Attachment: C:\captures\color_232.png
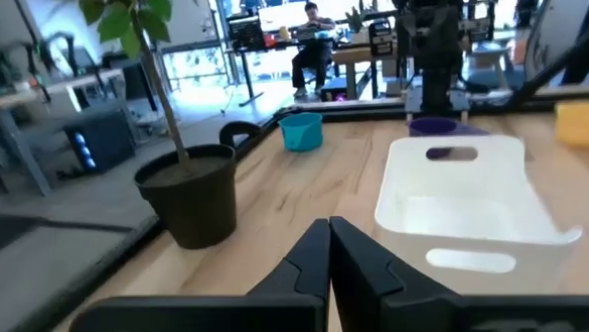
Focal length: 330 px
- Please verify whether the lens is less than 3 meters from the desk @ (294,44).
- No
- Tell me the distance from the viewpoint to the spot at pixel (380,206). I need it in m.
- 0.28 meters
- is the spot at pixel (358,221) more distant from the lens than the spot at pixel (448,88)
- No
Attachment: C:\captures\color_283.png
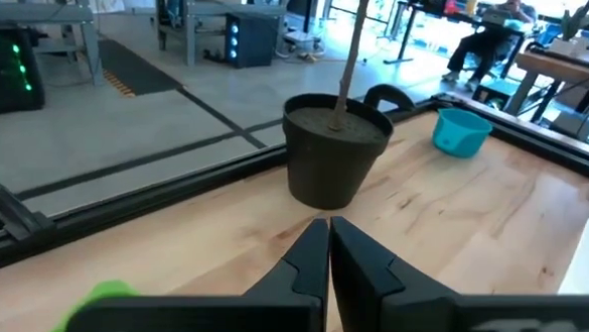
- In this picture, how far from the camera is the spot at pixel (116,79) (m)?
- 2.77 meters
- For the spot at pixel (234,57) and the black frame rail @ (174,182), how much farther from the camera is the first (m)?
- 3.11 meters
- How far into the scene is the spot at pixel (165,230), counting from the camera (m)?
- 0.31 meters
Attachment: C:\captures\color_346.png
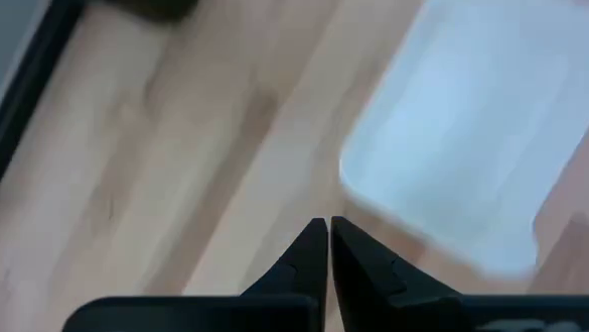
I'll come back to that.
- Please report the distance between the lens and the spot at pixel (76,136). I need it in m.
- 0.32 meters
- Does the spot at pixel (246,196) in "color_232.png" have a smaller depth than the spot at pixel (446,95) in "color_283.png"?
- Yes
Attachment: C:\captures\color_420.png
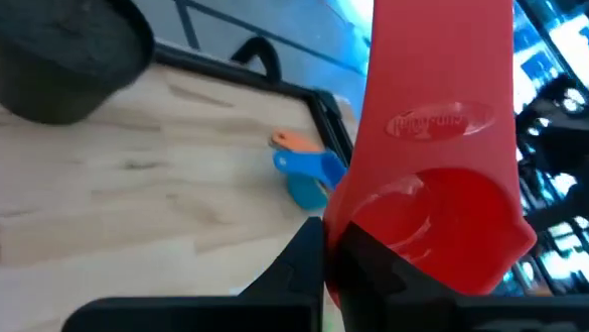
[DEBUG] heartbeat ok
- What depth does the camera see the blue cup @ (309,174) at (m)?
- 0.44 meters
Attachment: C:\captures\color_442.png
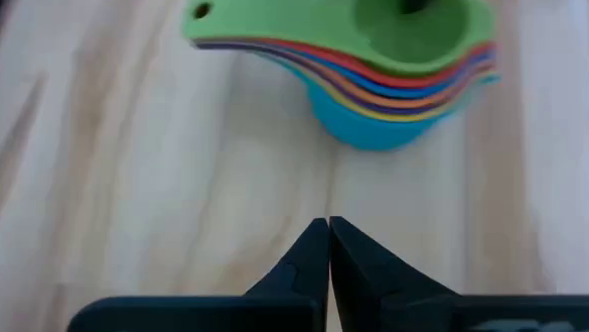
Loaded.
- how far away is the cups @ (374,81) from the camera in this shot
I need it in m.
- 0.14 meters
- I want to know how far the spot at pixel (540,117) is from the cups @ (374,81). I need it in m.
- 0.14 meters
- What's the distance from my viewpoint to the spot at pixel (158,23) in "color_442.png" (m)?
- 0.23 meters
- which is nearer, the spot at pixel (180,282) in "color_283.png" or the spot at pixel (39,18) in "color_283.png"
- The spot at pixel (180,282) in "color_283.png"
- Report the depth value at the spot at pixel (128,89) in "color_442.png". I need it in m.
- 0.21 meters
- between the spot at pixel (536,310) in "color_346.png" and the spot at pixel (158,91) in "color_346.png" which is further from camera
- The spot at pixel (158,91) in "color_346.png"
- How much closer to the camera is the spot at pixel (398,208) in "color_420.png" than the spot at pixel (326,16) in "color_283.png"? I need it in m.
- 4.92 meters
